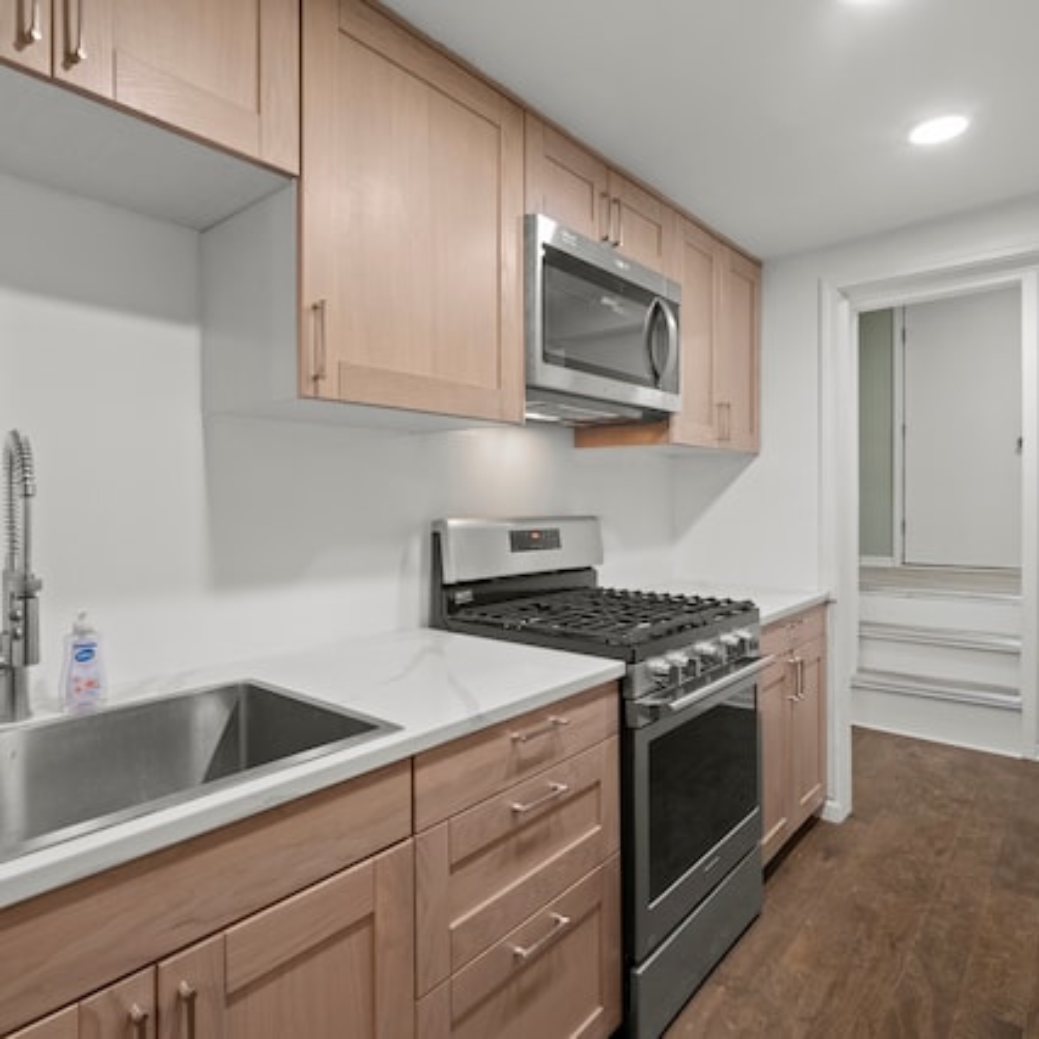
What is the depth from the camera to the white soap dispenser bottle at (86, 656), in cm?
127.7
